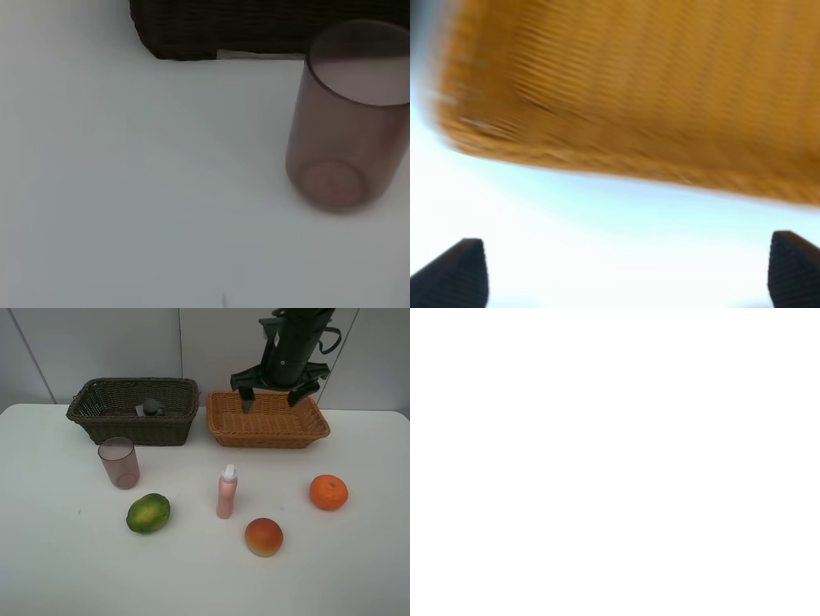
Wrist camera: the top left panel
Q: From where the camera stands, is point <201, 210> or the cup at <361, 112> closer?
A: The cup at <361, 112>
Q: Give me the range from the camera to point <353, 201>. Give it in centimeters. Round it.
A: 44 centimeters
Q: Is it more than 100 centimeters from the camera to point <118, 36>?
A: No
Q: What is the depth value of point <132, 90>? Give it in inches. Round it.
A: 20 inches
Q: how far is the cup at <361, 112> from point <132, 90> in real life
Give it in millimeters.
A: 182 millimeters
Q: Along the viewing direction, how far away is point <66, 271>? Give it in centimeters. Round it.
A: 41 centimeters
